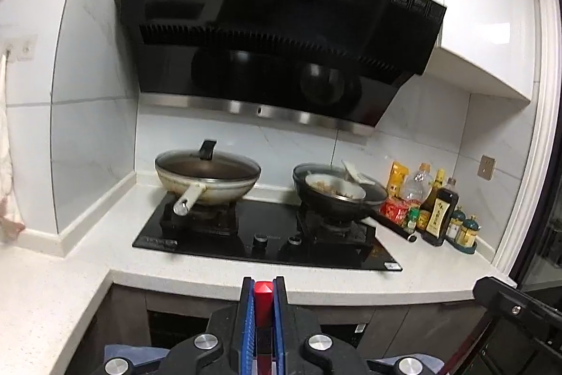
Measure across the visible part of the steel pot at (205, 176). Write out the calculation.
True size ~ 17.1 cm
Edges: (201, 146), (218, 204)
Size in the image = sqrt((218 - 201)**2 + (204 - 146)**2) = 60 px
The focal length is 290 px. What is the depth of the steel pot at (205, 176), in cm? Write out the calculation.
Depth = focal length * true size / size in the image = 290 * 17.1 / 60 = 82.7 cm
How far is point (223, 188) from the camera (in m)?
0.76
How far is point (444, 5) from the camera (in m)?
0.55
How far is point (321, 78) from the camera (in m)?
0.88
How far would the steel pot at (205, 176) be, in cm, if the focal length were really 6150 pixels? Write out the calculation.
Depth = focal length * true size / size in the image = 6150 * 17.1 / 60 = 1752.8 cm
